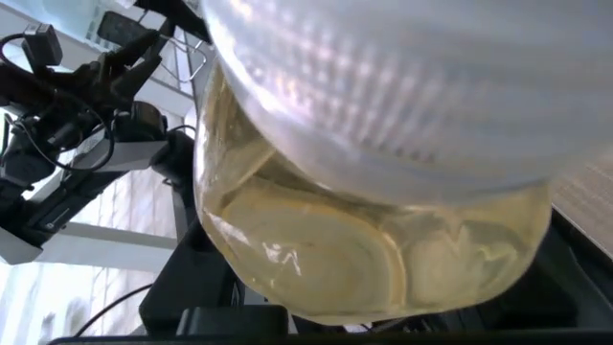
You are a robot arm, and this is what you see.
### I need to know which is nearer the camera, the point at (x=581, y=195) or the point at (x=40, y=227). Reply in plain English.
Should be the point at (x=581, y=195).

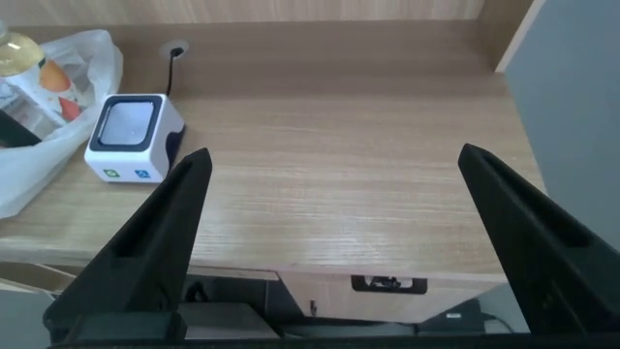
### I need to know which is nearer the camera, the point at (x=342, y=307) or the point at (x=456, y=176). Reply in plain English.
Should be the point at (x=456, y=176).

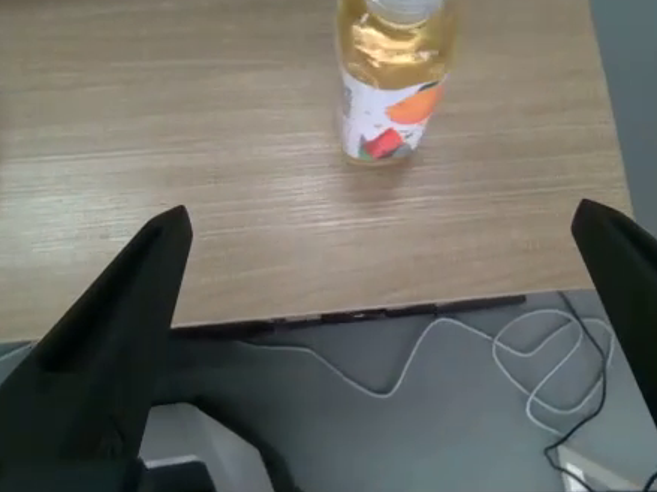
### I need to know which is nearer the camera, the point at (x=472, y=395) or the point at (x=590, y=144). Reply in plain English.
Should be the point at (x=590, y=144).

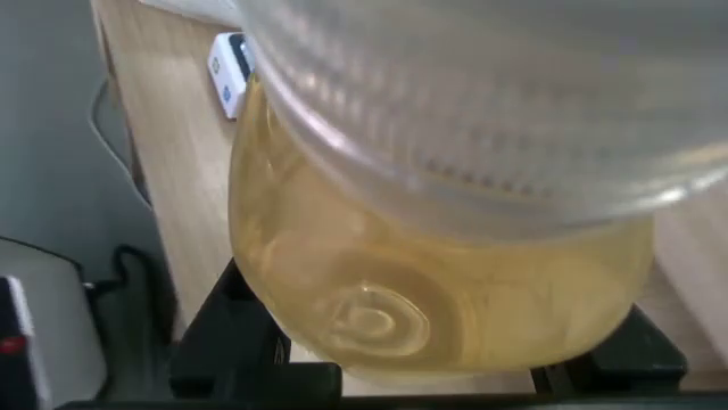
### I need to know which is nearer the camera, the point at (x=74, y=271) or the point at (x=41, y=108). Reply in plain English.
Should be the point at (x=74, y=271).

